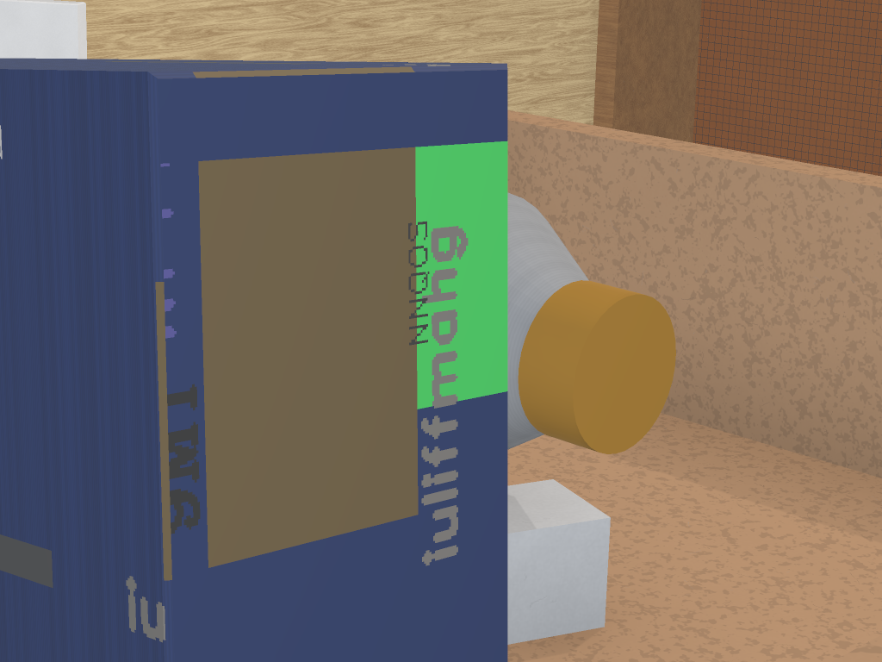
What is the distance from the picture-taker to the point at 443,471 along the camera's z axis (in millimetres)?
247

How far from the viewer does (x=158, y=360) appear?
21.3 cm

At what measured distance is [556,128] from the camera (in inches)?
20.92

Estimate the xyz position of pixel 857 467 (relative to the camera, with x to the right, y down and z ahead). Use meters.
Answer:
(0.104, 0.034, 0.483)

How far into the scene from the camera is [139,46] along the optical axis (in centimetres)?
329.6

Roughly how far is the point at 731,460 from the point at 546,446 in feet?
0.154

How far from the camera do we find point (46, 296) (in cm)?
22.7

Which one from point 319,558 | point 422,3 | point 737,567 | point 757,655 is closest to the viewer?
point 319,558

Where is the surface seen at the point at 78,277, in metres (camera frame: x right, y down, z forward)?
(-0.042, -0.006, 0.222)

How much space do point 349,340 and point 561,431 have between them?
0.124m

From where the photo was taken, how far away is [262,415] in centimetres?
22.4

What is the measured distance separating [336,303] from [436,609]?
0.045 m

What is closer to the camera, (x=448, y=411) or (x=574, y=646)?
(x=448, y=411)

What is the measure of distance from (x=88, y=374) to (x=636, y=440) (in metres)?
0.158

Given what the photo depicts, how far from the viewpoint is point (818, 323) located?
19.01 inches

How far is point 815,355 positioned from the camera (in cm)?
48.5
